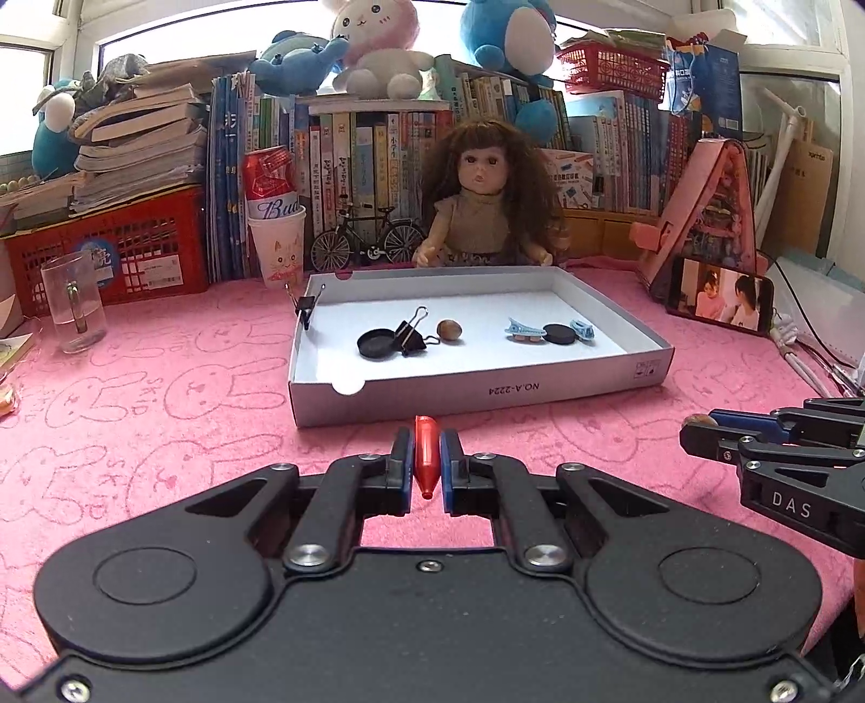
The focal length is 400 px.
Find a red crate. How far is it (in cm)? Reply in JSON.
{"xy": [596, 67], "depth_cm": 55.6}
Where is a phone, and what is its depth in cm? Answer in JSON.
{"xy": [713, 293], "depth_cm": 43.5}
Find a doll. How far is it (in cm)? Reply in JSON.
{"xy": [491, 198], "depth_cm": 49.8}
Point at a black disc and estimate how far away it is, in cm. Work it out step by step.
Location: (377, 343)
Edge pixels: (357, 345), (394, 342)
Size in pixels = √((394 − 357)² + (345 − 342)²) = 37 px
Physical size ≈ 3.3 cm
Distance = focal length × physical size ÷ size in pixels = 400 × 3.3 ÷ 37 = 35.7 cm
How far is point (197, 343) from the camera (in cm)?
35.8
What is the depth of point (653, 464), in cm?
22.5
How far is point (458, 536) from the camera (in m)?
0.183
